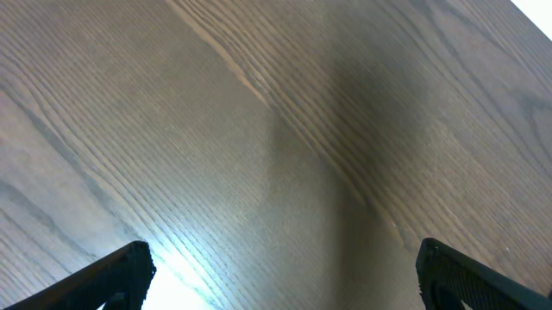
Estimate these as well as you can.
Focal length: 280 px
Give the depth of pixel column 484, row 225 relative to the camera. 328 mm.
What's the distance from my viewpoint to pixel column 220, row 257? 288 mm.
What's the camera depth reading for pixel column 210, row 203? 294 mm.
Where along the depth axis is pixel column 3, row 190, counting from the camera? 274 mm.
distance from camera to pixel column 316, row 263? 299 mm.
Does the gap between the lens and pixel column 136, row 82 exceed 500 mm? Nope.
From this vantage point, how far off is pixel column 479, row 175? 335 mm.
